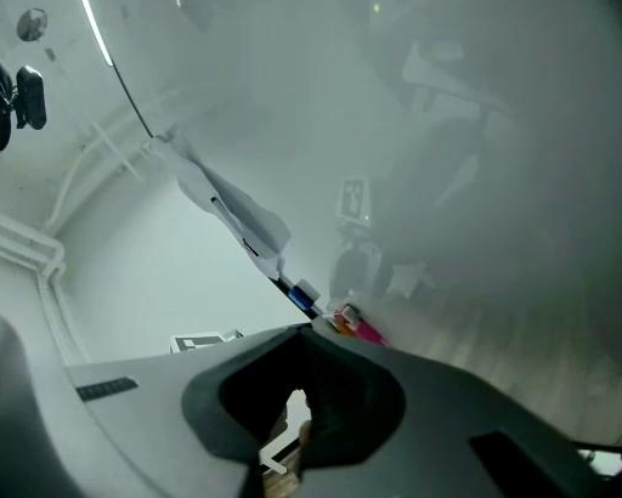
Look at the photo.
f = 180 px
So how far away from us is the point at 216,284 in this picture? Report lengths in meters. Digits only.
1.43

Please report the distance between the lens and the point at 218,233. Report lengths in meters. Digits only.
1.56

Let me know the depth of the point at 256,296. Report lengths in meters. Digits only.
1.48

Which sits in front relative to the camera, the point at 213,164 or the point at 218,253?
point at 213,164

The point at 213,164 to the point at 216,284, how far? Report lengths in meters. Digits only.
1.52

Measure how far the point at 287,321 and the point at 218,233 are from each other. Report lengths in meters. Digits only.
0.99

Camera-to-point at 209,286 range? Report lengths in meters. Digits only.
1.41

